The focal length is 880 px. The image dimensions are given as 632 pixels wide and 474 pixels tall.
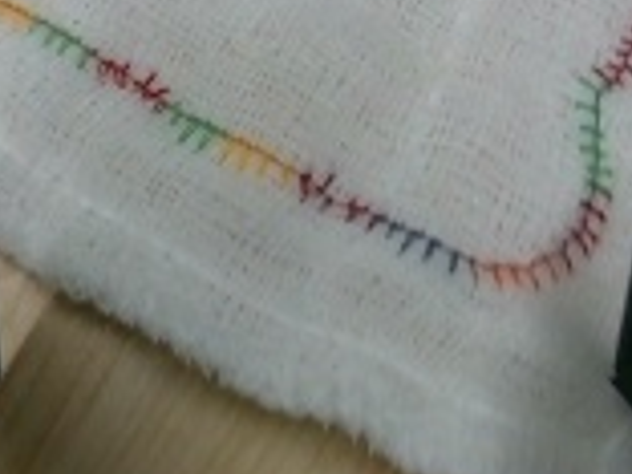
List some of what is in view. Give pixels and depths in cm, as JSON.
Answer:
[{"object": "stitching", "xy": [245, 147], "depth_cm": 11.8}]

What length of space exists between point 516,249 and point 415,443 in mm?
29

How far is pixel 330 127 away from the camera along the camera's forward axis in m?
0.120

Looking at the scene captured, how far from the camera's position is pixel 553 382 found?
0.109 metres

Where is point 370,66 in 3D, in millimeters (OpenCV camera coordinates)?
(7, -24, 124)

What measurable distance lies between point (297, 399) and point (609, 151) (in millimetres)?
55

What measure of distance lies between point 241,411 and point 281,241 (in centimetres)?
2.2

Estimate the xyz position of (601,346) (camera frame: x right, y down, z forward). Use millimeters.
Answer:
(35, 14, 111)

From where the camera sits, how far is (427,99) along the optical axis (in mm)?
123

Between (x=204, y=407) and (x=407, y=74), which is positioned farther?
(x=407, y=74)

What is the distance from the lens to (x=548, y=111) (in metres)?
0.124

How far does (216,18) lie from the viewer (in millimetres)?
125

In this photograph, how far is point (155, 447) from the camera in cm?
10.1

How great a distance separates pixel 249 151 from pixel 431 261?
0.028m

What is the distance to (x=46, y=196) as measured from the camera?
11.2cm

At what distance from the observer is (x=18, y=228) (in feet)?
0.362
